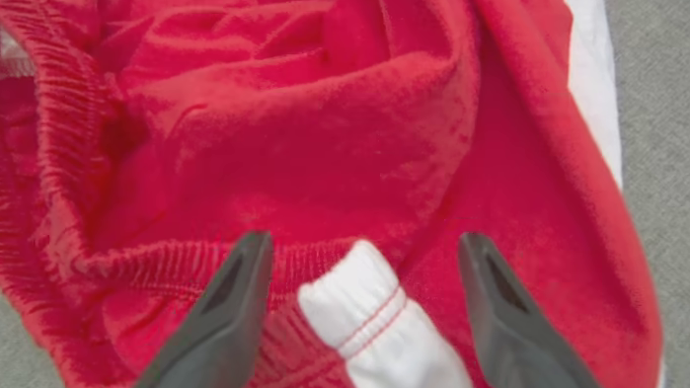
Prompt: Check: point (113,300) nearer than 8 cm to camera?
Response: Nope.

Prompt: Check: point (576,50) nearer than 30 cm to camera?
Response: Yep.

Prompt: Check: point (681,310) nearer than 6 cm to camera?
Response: Nope.

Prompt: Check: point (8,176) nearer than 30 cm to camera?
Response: Yep.

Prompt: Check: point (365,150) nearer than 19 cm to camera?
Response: Yep.

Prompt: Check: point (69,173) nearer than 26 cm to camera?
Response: Yep.

